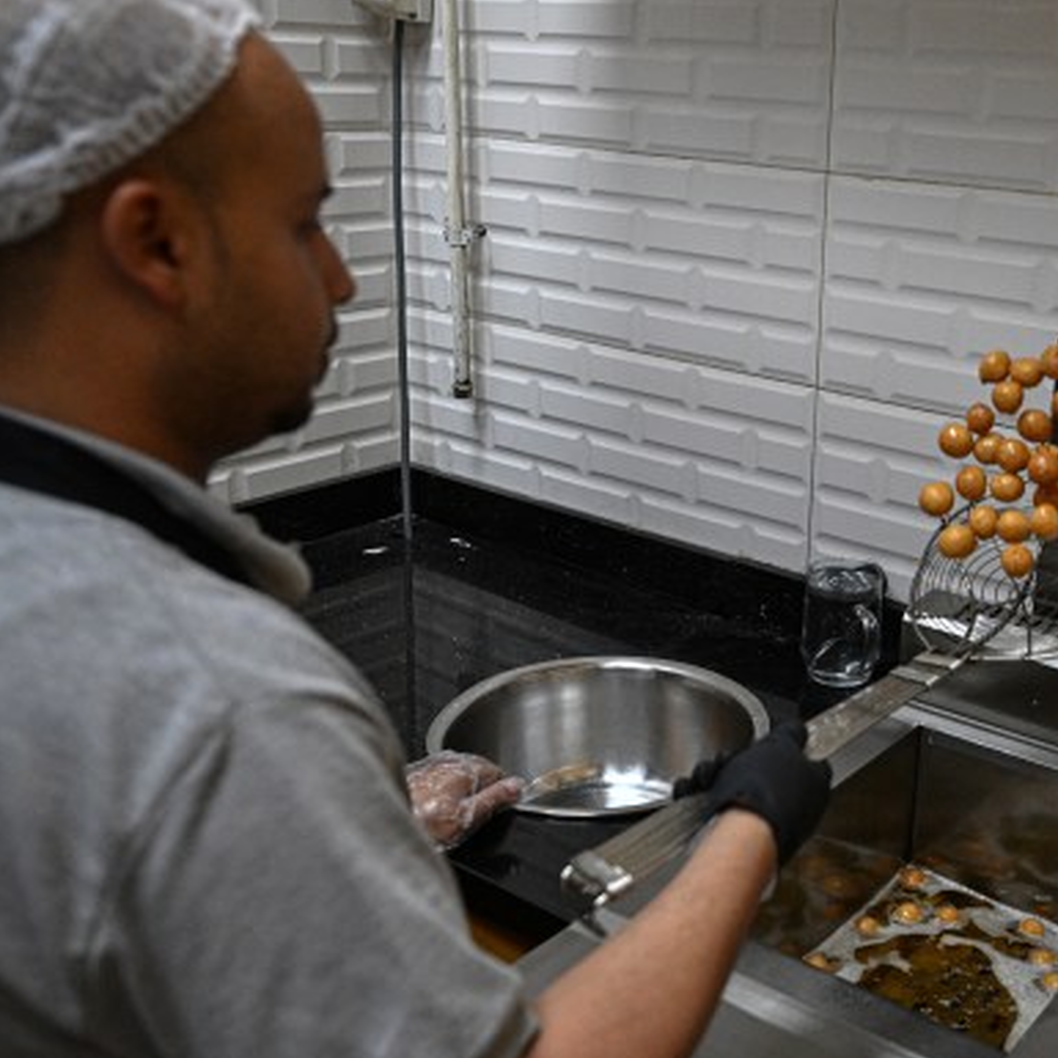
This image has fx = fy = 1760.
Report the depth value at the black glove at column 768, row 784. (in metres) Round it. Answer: 0.98 m
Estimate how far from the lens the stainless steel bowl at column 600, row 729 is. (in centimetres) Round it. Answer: 172 cm
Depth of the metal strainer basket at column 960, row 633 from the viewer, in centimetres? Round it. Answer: 149 cm
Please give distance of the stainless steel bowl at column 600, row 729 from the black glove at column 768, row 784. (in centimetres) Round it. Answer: 77 cm
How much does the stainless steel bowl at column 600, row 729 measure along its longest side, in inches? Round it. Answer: 13 in
